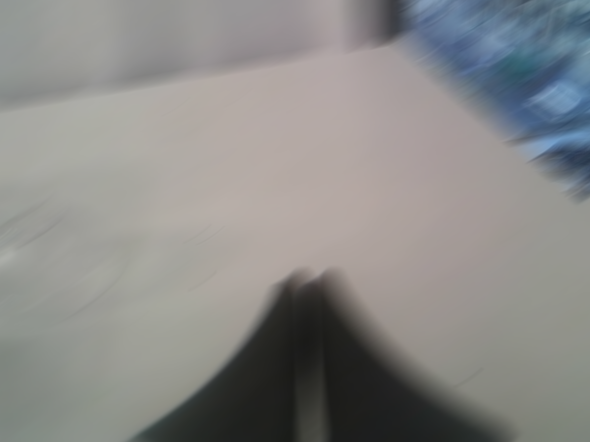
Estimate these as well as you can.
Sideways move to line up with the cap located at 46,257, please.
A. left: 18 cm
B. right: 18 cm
A
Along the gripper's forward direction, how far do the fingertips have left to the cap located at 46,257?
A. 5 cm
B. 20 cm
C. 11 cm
B
